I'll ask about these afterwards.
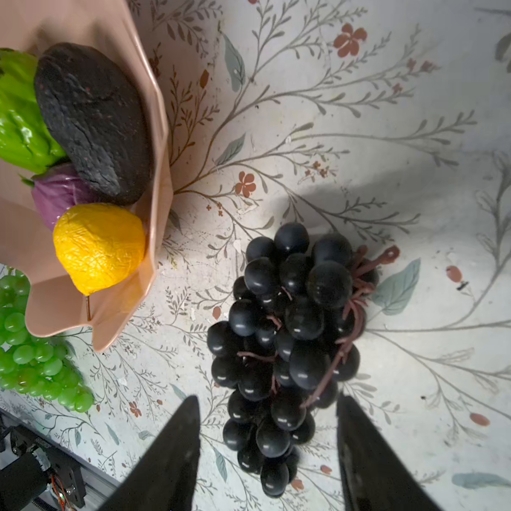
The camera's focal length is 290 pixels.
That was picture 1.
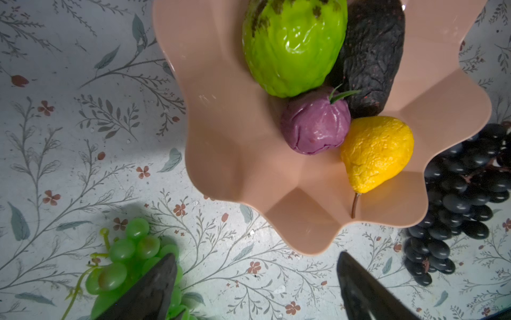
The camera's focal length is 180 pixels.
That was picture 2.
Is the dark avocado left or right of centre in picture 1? Left
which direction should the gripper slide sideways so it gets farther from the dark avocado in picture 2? Left
